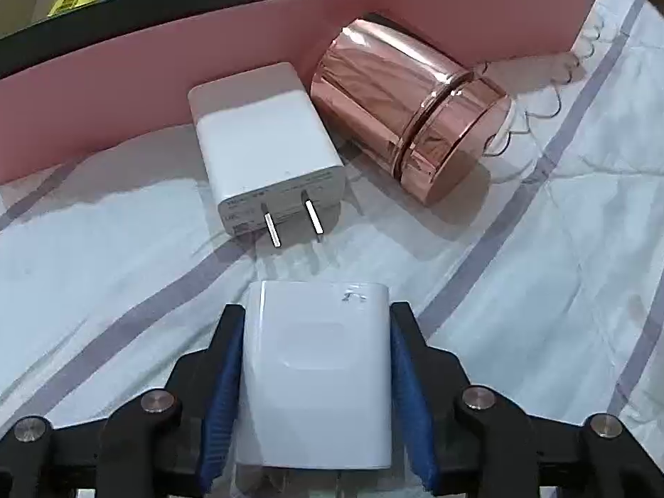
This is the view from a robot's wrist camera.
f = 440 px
Set the gripper width for the white plug adapter at column 273, row 165: how wide is it? A rough figure will do. -> 38 mm.
